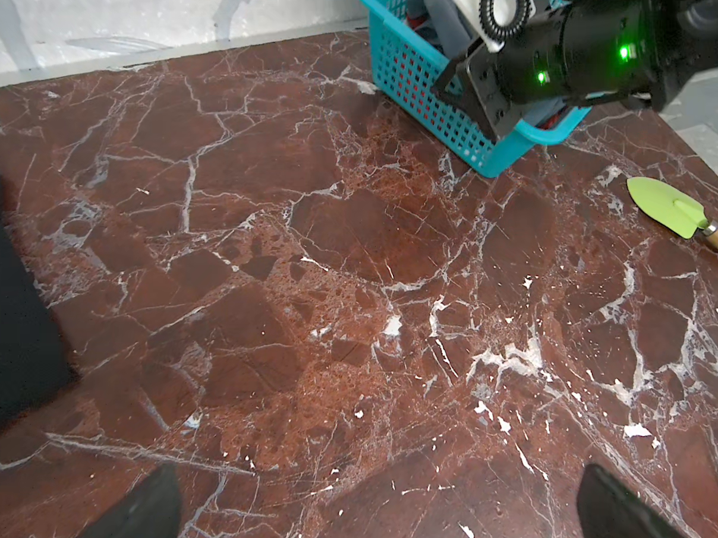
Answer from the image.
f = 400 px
Q1. Looking down the gripper's axis, how far ahead of the tips is the teal basket located at (407, 60)? Measure in centimeters. Just the number.
A1. 40.2

Q2. If the end effector should aim straight at the teal basket located at (407, 60), what in-plane move is needed? Measure in centimeters. Just the number. Positive means right and down.
A2. 3.5, -7.5

